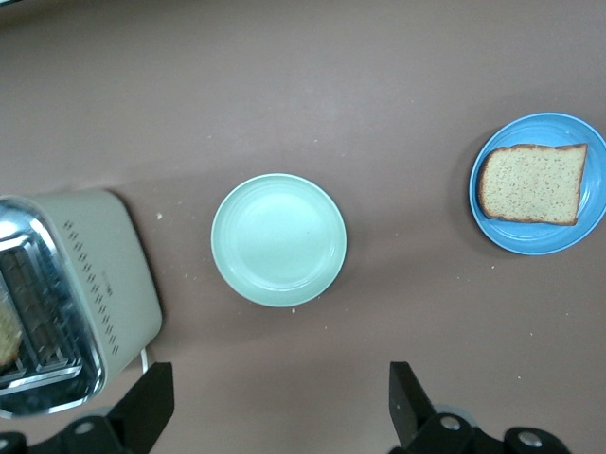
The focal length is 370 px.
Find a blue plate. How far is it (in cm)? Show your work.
Pixel: (552, 130)
Endpoints: (537, 113), (537, 254)
Span in pixels = 254 − 113 = 141 px
Real span ≈ 19.8 cm
Depth = focal length × real span ÷ span in pixels = 370 × 19.8 ÷ 141 = 52.0 cm
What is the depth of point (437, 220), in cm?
54.5
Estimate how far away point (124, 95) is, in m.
0.53
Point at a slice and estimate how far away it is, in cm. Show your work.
Pixel: (528, 183)
Endpoints: (480, 177), (580, 185)
Span in pixels = √((580 − 480)² + (185 − 177)²) = 100 px
Real span ≈ 13.8 cm
Depth = focal length × real span ÷ span in pixels = 370 × 13.8 ÷ 100 = 51.1 cm
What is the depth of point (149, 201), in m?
0.56
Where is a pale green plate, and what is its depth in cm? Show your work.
Pixel: (278, 236)
Endpoints: (211, 240), (346, 240)
Span in pixels = 346 − 211 = 135 px
Real span ≈ 19.8 cm
Depth = focal length × real span ÷ span in pixels = 370 × 19.8 ÷ 135 = 54.3 cm
